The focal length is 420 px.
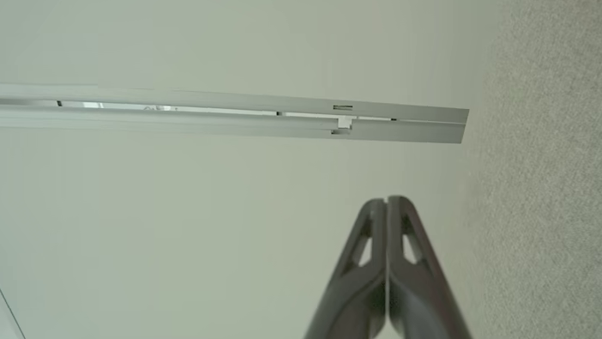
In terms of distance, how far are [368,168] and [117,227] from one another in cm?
55.3

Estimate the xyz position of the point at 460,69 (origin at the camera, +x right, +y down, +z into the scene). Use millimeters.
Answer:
(282, -179, 719)

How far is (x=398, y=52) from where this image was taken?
716 mm

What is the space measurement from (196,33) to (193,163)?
25.5cm

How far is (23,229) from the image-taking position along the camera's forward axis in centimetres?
99.9

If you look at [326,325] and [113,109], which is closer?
[326,325]

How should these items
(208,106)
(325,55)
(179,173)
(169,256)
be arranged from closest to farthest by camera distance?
(325,55) → (208,106) → (179,173) → (169,256)

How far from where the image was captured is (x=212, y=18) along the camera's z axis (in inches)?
28.43

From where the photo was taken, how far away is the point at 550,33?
0.782 feet

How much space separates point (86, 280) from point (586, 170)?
3.641 feet

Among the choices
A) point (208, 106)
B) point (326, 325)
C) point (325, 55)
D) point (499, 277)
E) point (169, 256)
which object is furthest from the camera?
point (169, 256)

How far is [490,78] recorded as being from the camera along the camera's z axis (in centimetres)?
34.7

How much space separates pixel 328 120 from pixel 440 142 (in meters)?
0.22

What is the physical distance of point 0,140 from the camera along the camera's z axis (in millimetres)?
884

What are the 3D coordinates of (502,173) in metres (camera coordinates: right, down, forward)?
(0.150, 0.003, 0.297)

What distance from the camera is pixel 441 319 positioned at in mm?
65

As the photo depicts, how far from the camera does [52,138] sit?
0.87 metres

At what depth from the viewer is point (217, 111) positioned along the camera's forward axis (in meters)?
0.81

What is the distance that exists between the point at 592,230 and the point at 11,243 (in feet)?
3.76

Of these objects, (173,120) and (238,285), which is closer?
(173,120)

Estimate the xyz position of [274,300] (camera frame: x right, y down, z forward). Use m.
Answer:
(-0.061, 0.323, 1.057)

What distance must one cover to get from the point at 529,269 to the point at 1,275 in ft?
3.91

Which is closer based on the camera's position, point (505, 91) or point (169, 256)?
point (505, 91)
